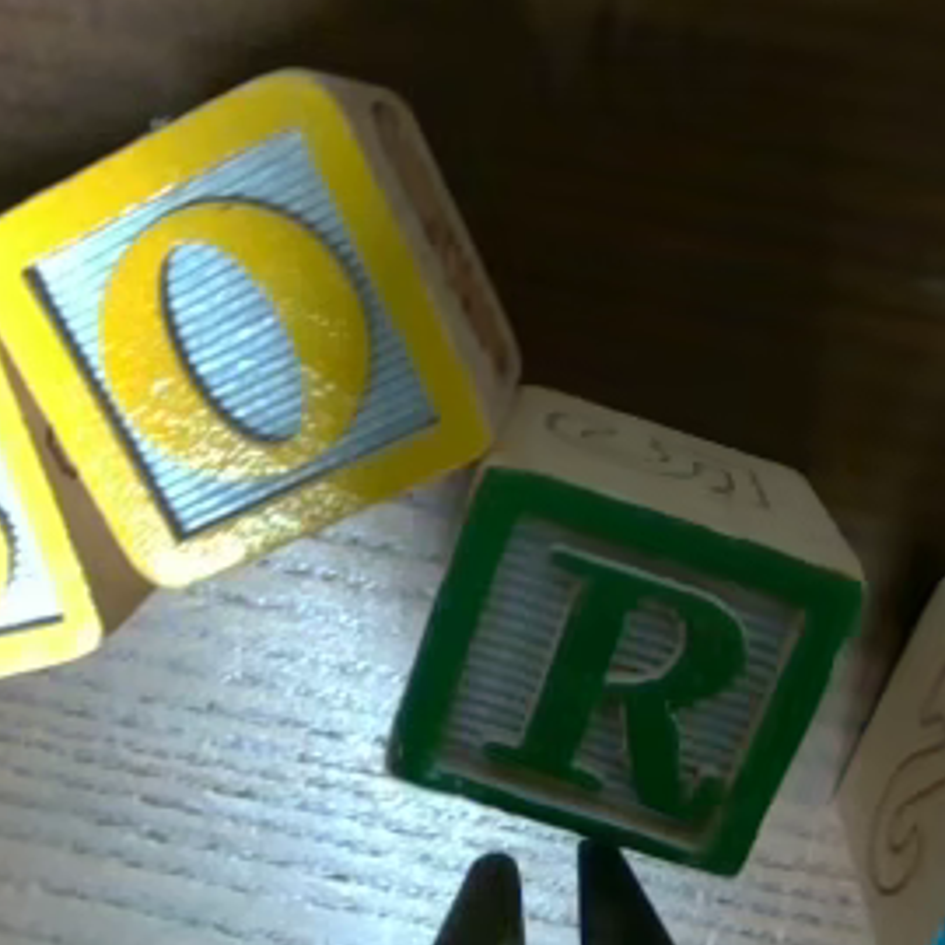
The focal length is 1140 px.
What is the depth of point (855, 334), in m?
0.106
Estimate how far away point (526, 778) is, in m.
0.089
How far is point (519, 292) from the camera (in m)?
0.108
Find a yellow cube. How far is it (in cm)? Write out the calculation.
Location: (232, 292)
Edges: (155, 131), (346, 513)
Size in the image = sqrt((346 - 155)^2 + (513 - 131)^2) = 427 px
Real size: about 3.0 cm
Depth = focal length * real size / size in the image = 1140 * 3.0 / 427 = 8.0 cm
